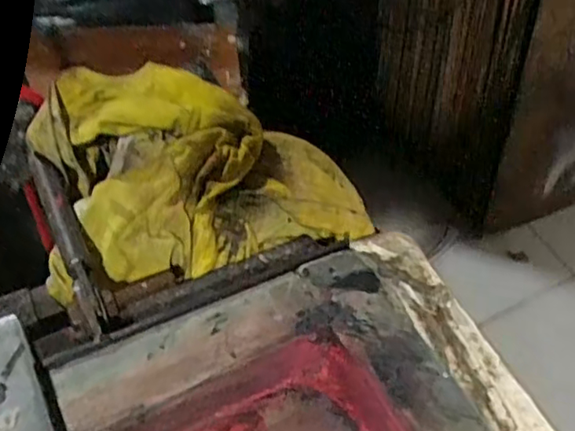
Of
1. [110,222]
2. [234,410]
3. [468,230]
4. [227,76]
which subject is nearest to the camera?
[234,410]

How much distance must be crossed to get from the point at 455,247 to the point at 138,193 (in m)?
1.032

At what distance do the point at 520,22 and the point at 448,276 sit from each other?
1.709 ft

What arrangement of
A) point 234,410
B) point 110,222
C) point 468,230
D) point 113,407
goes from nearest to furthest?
point 113,407
point 234,410
point 110,222
point 468,230

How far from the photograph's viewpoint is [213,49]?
78.2cm

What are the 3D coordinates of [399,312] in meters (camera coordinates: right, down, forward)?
(0.057, 0.049, 0.312)

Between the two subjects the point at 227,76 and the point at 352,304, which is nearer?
the point at 352,304

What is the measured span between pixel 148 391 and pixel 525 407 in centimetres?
19.8

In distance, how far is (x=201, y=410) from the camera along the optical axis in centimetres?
30.8

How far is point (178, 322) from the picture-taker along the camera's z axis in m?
0.299

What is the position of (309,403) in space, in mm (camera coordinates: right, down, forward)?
(11, 97, 316)

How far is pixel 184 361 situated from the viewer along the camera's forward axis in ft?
0.943

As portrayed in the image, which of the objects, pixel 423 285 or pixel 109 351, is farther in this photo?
pixel 423 285

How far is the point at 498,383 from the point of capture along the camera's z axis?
1.106ft

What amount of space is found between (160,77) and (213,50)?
38.7 cm

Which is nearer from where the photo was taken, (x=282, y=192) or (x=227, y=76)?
(x=282, y=192)

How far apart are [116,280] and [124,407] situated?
10.1cm

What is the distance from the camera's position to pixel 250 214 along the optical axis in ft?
1.275

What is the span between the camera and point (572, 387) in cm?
124.1

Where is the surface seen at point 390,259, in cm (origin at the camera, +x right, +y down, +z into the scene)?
(6.4, 2.7, 38.5)

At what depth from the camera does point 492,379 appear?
338 millimetres

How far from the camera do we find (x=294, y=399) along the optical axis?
316mm

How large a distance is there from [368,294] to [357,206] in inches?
4.33
